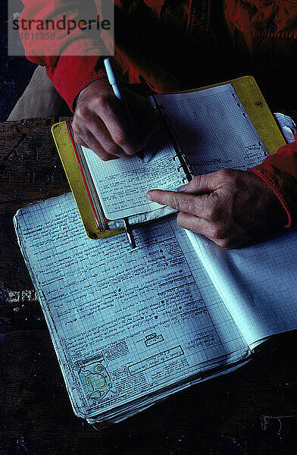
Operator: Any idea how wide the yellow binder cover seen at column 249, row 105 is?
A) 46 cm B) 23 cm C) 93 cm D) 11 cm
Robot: B
